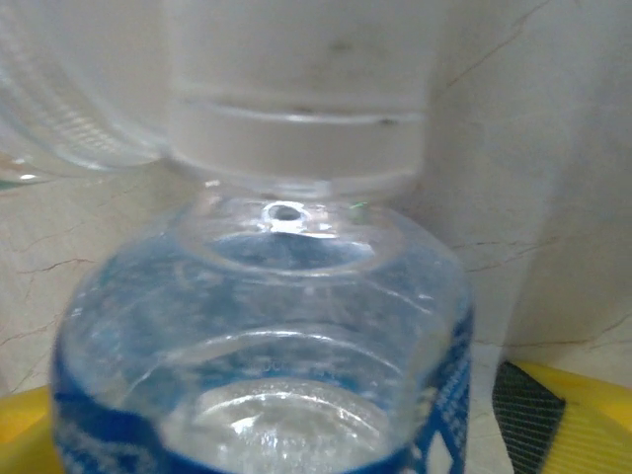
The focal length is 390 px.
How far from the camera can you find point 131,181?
0.318 feet

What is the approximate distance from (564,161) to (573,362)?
4.5 cm

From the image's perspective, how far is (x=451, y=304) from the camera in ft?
0.265

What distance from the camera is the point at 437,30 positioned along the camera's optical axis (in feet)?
0.216

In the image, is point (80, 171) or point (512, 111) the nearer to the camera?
point (512, 111)

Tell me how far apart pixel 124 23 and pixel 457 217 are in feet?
0.264

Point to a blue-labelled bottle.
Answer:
(267,347)

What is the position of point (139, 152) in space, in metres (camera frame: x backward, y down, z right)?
(-0.093, -0.021, -0.041)

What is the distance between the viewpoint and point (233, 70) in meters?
0.077

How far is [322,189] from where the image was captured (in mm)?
76

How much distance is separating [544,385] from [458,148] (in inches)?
1.93

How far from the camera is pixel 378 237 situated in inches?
3.07

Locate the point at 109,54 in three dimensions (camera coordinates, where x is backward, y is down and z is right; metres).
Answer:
(-0.085, -0.041, -0.045)

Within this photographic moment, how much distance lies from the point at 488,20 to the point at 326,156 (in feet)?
0.115

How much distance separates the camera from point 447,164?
0.243 feet

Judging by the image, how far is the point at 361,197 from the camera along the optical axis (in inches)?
3.03

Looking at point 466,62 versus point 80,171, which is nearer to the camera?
point 466,62
